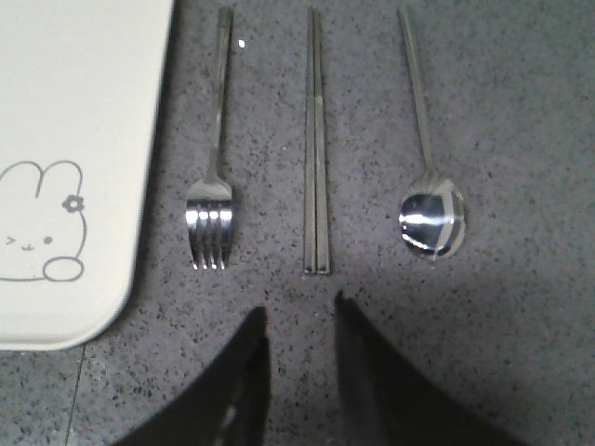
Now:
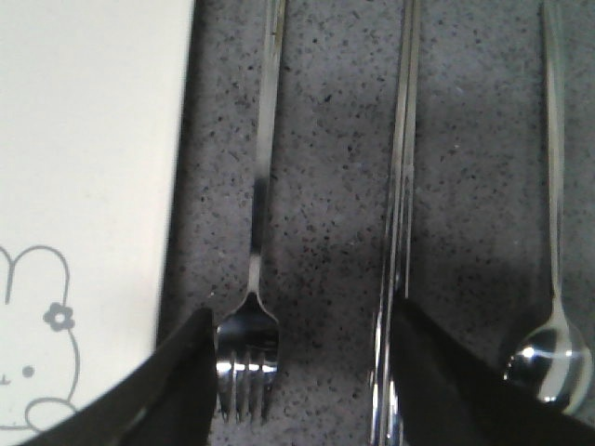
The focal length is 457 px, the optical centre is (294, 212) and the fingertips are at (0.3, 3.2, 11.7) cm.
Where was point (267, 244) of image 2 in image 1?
[223, 153]
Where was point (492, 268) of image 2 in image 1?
[385, 156]
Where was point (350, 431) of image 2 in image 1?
[292, 269]
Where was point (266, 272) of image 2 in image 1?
[223, 170]
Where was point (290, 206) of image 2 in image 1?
[239, 129]
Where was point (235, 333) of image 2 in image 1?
[200, 197]
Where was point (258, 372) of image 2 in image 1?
[218, 220]
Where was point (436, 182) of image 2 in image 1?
[340, 109]
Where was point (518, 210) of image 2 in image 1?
[399, 121]
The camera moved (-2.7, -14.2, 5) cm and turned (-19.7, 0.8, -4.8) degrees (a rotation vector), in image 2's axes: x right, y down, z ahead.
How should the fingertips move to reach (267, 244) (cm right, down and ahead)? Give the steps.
In image 1: (223, 153)
Lens distortion: small
Without the rotation = (223, 153) rotated by (19.7, -0.8, 4.8) degrees = (221, -29)
Disparity in y = -29 − 244 = -273 px
Pixels from centre = -29 − 212 = -241 px
Depth = (focal length × move down − pixels from centre × move ahead) ÷ disparity = (457 × (-14.2) − (-241) × 5) ÷ (-273) = (-6489.4 − (-1205)) ÷ (-273) = -5284.4 ÷ (-273) = 19.4 cm
Right of the camera = (x − centre x) × depth ÷ focal length = (267 − 294) × 19.4 ÷ 457 = -1.1 cm
Down from the camera = (y − centre y) × depth ÷ focal length = (244 − 212) × 19.4 ÷ 457 = 1.4 cm
From the fingertips = (right, down, depth) − fingertips = (-1.1, 1.4, 19.4) − (0.3, 3.2, 11.7) = (-1.4, -1.8, 7.7) cm
Would the fingertips close on that exact spot? no
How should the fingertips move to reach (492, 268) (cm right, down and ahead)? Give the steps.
In image 1: (385, 156)
Lens distortion: small
Without the rotation = (385, 156) rotated by (19.7, -0.8, 4.8) degrees = (400, -8)
Disparity in y = -8 − 268 = -276 px
Pixels from centre = -8 − 212 = -220 px
Depth = (focal length × move down − pixels from centre × move ahead) ÷ disparity = (457 × (-14.2) − (-220) × 5) ÷ (-276) = (-6489.4 − (-1100)) ÷ (-276) = -5389.4 ÷ (-276) = 19.5 cm
Right of the camera = (x − centre x) × depth ÷ focal length = (492 − 294) × 19.5 ÷ 457 = 8.4 cm
Down from the camera = (y − centre y) × depth ÷ focal length = (268 − 212) × 19.5 ÷ 457 = 2.4 cm
From the fingertips = (right, down, depth) − fingertips = (8.4, 2.4, 19.5) − (0.3, 3.2, 11.7) = (8.1, -0.8, 7.8) cm
Would the fingertips close on that exact spot? no
